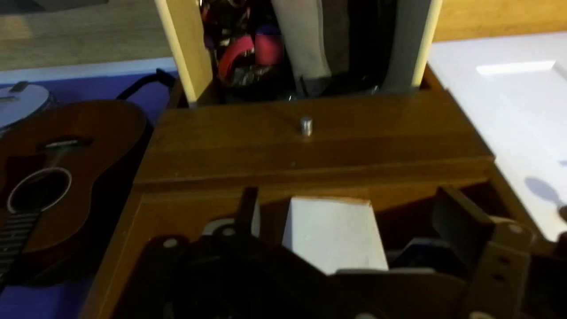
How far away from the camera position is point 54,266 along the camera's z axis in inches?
23.72

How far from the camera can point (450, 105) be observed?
14.03 inches

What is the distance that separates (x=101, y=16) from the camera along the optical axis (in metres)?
1.34

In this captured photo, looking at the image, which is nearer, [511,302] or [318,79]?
[511,302]

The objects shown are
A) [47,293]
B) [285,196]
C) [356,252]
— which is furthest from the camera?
[47,293]

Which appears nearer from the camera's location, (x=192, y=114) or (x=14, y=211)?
(x=192, y=114)

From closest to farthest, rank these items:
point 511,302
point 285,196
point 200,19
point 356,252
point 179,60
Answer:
point 511,302
point 356,252
point 285,196
point 179,60
point 200,19

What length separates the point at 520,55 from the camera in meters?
1.31

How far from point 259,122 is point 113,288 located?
21.0 centimetres

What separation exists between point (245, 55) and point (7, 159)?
0.70 meters

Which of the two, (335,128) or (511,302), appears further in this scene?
(335,128)

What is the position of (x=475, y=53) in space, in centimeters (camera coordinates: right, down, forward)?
(79.6, -45.1, 136.2)

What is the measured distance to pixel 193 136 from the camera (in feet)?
1.18

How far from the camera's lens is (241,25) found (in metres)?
0.48

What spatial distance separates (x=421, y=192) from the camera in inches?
12.43

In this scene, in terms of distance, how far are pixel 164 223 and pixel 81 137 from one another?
0.59 m

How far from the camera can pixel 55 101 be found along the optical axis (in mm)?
1207

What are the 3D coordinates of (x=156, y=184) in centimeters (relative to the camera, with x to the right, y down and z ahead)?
(-12.7, 2.4, 32.2)

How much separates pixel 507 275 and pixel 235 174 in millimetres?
252

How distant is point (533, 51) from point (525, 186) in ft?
2.59

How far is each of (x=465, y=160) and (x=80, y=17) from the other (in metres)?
1.57

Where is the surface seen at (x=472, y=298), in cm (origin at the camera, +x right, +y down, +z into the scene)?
(4.3, 3.1, 7.4)

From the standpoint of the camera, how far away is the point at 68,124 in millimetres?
838
